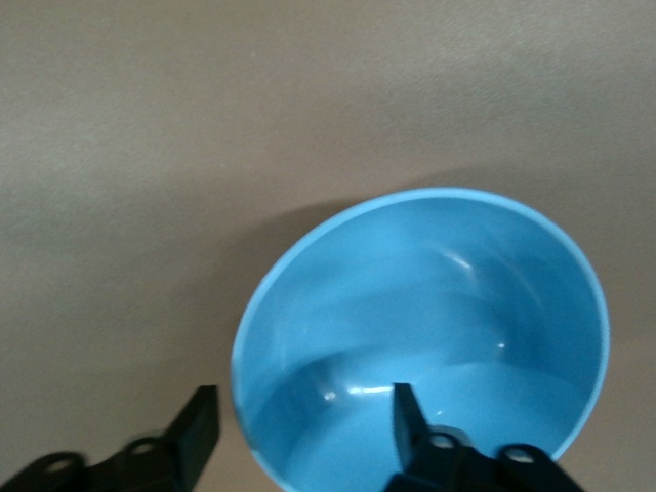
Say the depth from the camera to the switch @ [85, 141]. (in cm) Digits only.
Switch not found

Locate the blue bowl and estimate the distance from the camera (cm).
[450, 308], 18.0 cm

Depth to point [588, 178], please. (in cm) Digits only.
17.9

